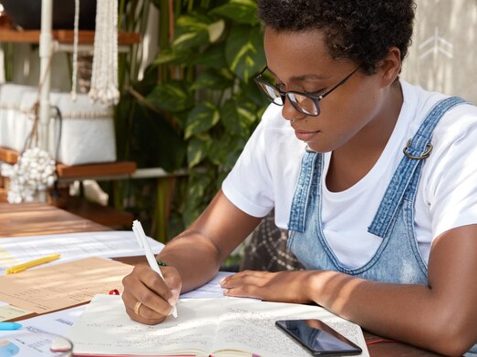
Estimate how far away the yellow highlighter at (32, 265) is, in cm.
143.1
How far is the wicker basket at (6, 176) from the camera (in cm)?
284.0
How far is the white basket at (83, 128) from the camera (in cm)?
264.5
